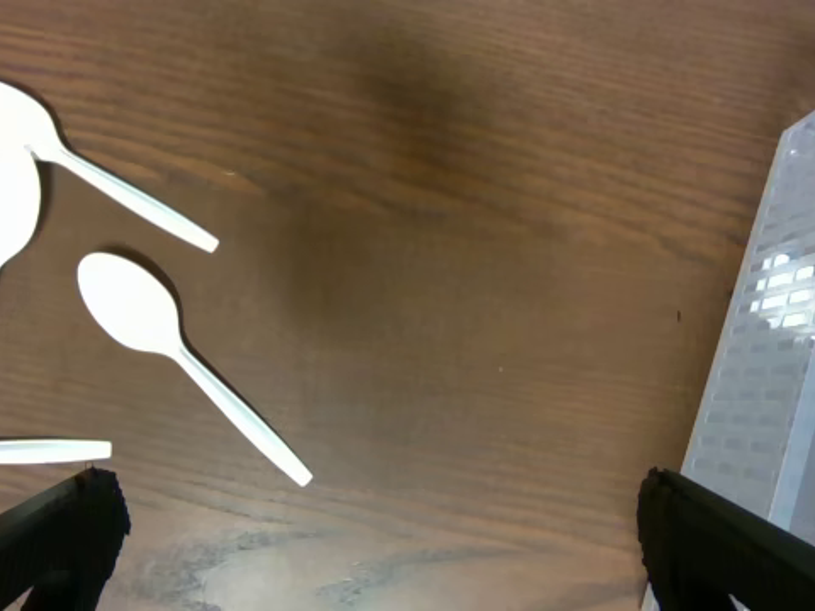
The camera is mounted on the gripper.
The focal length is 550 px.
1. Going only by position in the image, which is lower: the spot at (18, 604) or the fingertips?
The spot at (18, 604).
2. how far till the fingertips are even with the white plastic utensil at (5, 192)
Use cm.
Approximately 22.6 centimetres.
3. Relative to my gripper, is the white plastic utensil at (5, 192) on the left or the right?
Left.
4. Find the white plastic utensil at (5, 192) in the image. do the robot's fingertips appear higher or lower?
Lower.
